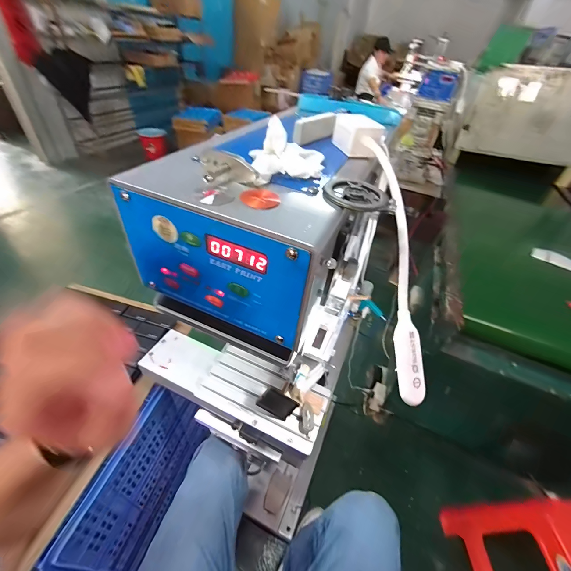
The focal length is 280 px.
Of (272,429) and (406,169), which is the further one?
(406,169)

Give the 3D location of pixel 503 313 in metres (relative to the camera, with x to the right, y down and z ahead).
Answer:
(0.875, 0.113, 1.108)

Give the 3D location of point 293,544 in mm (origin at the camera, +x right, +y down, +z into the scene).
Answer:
(21, 711, 757)

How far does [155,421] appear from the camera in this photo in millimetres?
687

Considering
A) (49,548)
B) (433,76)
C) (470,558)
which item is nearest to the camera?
(49,548)

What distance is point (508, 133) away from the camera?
176.5cm

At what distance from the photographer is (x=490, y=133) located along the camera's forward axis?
5.848 feet

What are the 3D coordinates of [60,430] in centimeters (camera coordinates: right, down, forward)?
(-15.2, 9.8, 18.7)

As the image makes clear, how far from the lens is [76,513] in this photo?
1.631 feet

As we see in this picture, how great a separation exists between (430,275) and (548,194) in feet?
4.28

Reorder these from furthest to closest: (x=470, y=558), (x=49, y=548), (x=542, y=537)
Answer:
(x=470, y=558), (x=542, y=537), (x=49, y=548)

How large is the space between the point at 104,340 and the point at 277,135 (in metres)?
0.23

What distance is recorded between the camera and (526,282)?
3.510 feet

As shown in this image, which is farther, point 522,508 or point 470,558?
point 470,558

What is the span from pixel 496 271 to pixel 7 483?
4.932 ft

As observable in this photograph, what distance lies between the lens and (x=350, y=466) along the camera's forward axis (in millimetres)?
1223

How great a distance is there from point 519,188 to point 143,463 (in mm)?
2540

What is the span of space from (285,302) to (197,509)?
552 millimetres

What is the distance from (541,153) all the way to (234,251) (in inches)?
93.06

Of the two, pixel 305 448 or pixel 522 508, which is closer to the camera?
pixel 305 448

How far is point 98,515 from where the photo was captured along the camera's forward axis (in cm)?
55.5

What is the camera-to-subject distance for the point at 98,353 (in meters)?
0.17

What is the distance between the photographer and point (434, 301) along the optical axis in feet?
3.07
